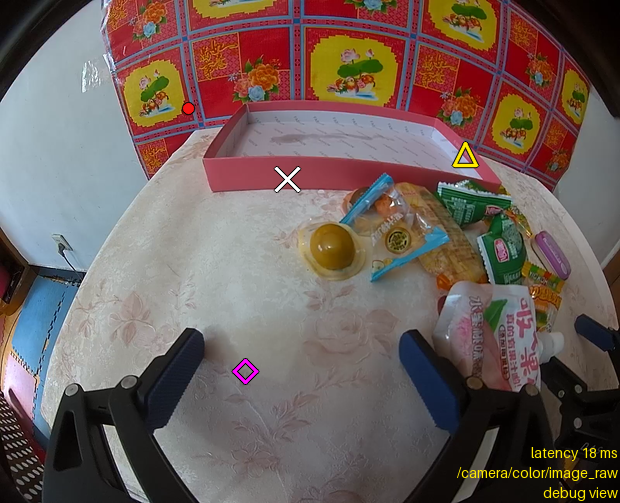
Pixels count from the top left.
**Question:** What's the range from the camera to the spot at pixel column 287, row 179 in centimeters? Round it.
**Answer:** The camera sees the spot at pixel column 287, row 179 at a depth of 18cm.

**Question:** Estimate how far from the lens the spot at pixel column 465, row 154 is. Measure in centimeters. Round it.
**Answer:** The spot at pixel column 465, row 154 sits 21cm from the camera.

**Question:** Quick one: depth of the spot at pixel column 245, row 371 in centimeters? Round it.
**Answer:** The spot at pixel column 245, row 371 is at a depth of 10cm.

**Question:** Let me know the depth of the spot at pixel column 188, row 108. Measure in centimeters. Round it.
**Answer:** Looking through the camera, the spot at pixel column 188, row 108 is about 27cm away.

